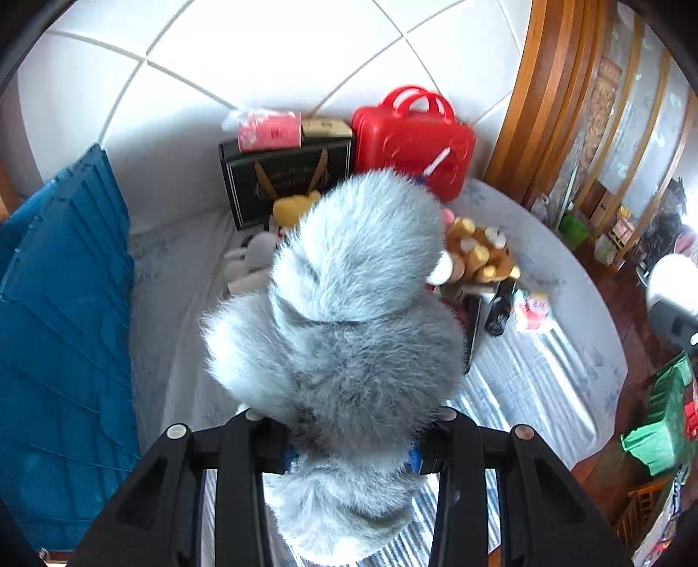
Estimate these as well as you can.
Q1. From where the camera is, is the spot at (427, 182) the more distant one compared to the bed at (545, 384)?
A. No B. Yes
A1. B.

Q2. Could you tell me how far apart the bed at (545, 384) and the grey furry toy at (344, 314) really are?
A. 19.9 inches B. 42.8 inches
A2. A.

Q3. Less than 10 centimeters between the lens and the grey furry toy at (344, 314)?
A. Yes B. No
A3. A.

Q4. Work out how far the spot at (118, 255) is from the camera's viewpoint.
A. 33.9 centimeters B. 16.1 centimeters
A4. A.

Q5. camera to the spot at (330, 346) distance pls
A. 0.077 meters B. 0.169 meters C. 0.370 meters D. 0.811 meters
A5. A.

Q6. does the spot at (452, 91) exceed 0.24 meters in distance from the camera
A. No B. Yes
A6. B.

